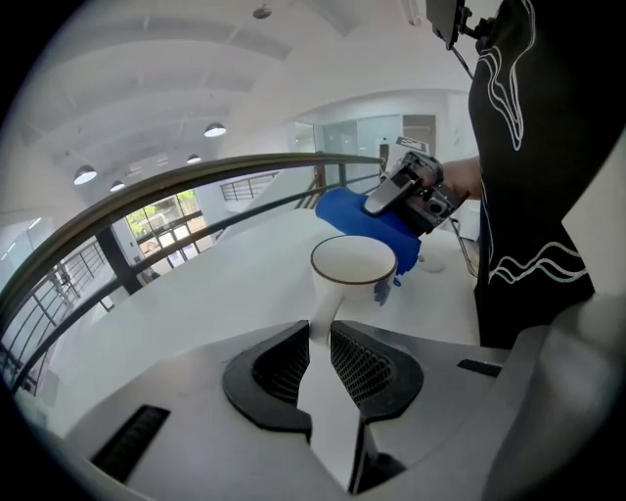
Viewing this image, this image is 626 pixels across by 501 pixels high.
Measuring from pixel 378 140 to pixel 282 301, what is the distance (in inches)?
201.12

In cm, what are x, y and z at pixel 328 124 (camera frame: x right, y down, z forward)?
(35.4, -409.9, 400.4)

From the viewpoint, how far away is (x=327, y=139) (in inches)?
172.06

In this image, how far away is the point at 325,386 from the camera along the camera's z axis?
110mm

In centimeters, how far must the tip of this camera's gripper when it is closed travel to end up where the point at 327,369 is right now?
6.8

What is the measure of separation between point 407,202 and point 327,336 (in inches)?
8.84

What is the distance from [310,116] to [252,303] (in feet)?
16.187

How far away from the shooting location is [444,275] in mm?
218

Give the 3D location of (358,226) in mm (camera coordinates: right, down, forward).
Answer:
(50, -28, 175)

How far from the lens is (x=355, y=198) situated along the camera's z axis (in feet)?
0.626

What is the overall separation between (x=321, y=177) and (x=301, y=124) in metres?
2.157

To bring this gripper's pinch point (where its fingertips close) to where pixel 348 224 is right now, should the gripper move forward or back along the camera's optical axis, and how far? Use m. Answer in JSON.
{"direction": "forward", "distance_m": 0.071}

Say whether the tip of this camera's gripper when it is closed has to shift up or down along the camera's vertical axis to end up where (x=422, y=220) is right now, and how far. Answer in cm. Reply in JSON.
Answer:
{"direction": "up", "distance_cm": 10.1}

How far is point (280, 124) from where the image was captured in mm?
3085

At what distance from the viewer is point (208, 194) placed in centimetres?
571.2

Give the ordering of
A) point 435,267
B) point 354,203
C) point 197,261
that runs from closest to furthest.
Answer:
point 354,203 → point 435,267 → point 197,261

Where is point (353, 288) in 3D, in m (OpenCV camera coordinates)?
(0.029, 0.031, 0.114)

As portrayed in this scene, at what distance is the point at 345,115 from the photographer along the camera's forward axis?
3.378m

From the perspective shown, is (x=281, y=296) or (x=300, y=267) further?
(x=300, y=267)

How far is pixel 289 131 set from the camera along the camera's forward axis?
3295mm

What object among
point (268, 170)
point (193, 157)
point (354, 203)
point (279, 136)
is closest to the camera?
point (354, 203)

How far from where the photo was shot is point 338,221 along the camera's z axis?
18.8 cm

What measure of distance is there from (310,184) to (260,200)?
1.286m

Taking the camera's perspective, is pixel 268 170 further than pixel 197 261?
Yes

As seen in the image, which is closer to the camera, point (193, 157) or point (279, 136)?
point (279, 136)

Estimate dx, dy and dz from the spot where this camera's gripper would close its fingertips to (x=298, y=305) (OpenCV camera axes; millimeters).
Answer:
(-34, 27, 93)

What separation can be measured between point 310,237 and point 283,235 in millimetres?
90
